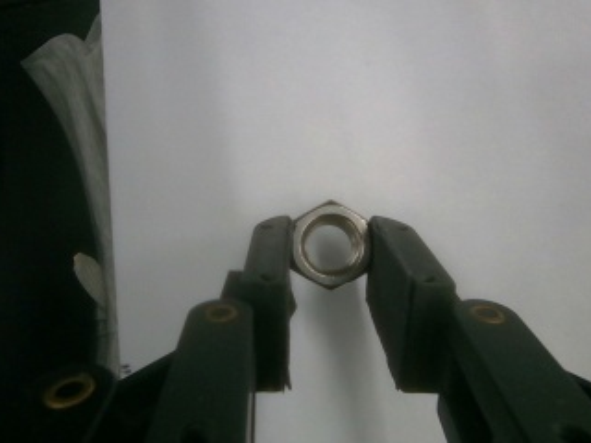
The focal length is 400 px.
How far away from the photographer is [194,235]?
0.129m

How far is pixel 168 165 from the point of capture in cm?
13.2

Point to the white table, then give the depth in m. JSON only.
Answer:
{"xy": [457, 109], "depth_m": 0.132}

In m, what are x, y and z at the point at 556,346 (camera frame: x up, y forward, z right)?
(-0.038, 0.122, 0.080)

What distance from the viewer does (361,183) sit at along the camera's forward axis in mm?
130

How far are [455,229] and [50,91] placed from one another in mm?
208

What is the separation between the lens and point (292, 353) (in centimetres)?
12.4

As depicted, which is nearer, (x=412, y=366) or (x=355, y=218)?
(x=412, y=366)

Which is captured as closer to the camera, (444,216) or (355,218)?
(355,218)

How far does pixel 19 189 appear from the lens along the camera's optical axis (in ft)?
0.540

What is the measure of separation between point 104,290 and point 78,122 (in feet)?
0.278

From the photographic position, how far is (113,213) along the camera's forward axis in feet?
0.428

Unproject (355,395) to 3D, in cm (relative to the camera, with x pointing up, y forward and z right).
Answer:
(-5.3, 12.2, 1.8)

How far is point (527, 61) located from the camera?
0.440 feet

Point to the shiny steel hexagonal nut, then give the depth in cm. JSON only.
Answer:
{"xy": [329, 244], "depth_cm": 12.0}

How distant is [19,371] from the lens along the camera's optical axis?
14.9 cm

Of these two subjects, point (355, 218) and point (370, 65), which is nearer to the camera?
point (355, 218)

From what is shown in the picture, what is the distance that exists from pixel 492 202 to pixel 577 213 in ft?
0.089

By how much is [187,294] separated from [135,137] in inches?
2.16
